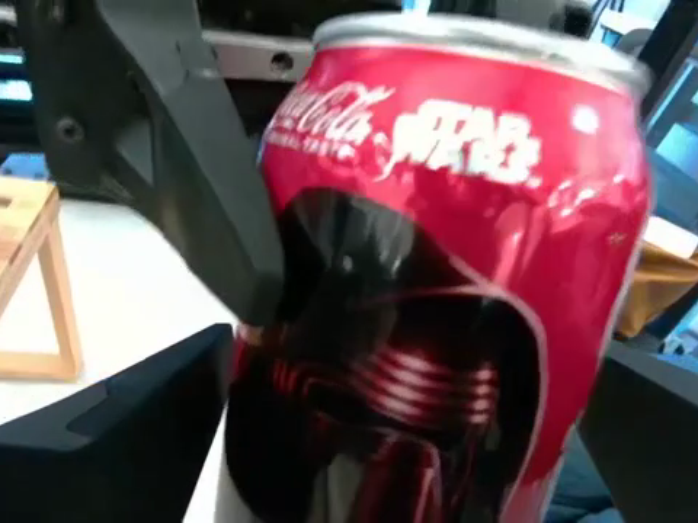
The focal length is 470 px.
When pixel x=588, y=445 and pixel x=364, y=167 are compared by distance to the camera, the closer is pixel x=364, y=167.
Pixel x=633, y=225 is at a depth of 7.1 cm.
Weighing pixel x=252, y=73 against pixel x=537, y=143 for camera distance, the nearer is pixel x=537, y=143.
From where the picture was taken, pixel x=442, y=491 is about 7.2 cm away.
The range from the camera to pixel x=231, y=417 is 8.6 cm.
The vector from pixel x=588, y=445 to pixel x=364, y=167 has a length of 7.2 cm.
